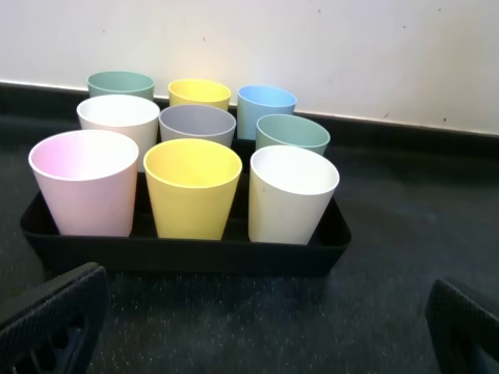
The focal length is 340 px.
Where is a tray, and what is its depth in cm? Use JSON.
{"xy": [146, 254], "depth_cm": 26.9}
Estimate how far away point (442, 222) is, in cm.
42.3
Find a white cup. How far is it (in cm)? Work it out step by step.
Pixel: (120, 113)
Endpoints: (87, 99), (156, 136)
Apparent span = √((156 - 87)² + (136 - 99)²) = 78 px
True span ≈ 8.2 cm
Depth = focal length × true span / apparent span = 340 × 8.2 / 78 = 35.7 cm
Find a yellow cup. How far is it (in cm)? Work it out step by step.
Pixel: (191, 165)
Endpoints: (190, 238), (193, 140)
Apparent span = √((193 - 190)² + (238 - 140)²) = 98 px
True span ≈ 8.6 cm
Depth = focal length × true span / apparent span = 340 × 8.6 / 98 = 29.8 cm
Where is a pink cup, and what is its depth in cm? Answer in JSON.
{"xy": [83, 161], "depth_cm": 28.6}
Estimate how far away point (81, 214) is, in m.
0.25
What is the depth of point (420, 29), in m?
0.49
